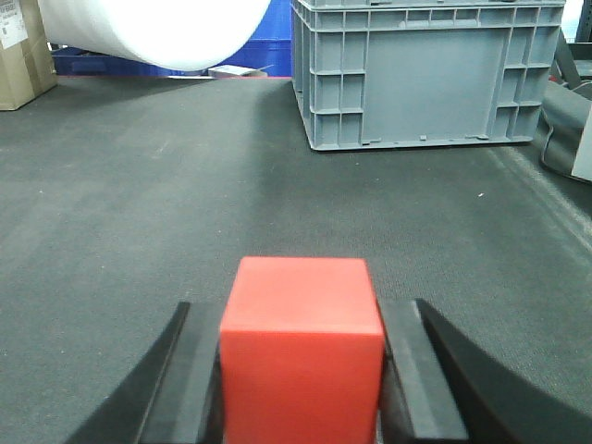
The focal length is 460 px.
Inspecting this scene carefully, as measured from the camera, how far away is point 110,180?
707 millimetres

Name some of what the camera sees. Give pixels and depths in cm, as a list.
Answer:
- magnetic block (301, 356): 9.3 cm
- dark mat (139, 204): 63.7 cm
- grey plastic crate (431, 74): 74.5 cm

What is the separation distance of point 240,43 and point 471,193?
882 mm

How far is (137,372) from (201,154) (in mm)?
738

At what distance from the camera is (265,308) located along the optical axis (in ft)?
0.321

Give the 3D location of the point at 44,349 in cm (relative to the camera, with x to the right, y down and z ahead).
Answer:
(-21.8, 12.4, 40.0)

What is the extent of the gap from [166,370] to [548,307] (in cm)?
44.5

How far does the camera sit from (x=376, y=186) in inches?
26.79

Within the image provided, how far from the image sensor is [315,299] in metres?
0.102

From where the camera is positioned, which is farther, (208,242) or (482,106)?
(482,106)

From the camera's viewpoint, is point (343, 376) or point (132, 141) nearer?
point (343, 376)

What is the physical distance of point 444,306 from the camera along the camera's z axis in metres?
0.442

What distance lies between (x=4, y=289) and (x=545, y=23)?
811 millimetres

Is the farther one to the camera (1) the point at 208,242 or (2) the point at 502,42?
(2) the point at 502,42

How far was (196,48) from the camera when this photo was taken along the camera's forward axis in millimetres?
1194

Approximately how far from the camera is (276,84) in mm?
1221

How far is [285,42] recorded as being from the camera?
1.533 metres

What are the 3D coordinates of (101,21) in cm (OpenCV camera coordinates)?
(-43.6, -41.5, 103.5)
